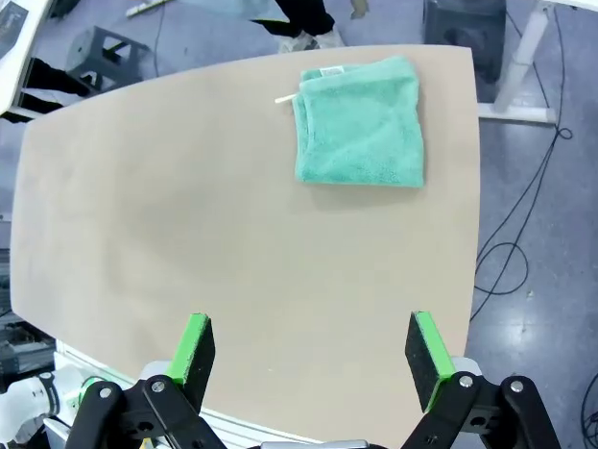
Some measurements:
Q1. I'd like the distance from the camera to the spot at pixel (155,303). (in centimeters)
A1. About 57.9 cm.

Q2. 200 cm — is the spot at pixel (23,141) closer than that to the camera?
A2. Yes.

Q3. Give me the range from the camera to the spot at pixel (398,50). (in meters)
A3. About 0.460 m.

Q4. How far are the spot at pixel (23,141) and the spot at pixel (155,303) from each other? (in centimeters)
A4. About 77.8 cm.

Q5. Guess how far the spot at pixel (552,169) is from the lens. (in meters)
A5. About 1.094 m.

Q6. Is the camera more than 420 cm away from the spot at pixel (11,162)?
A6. No.

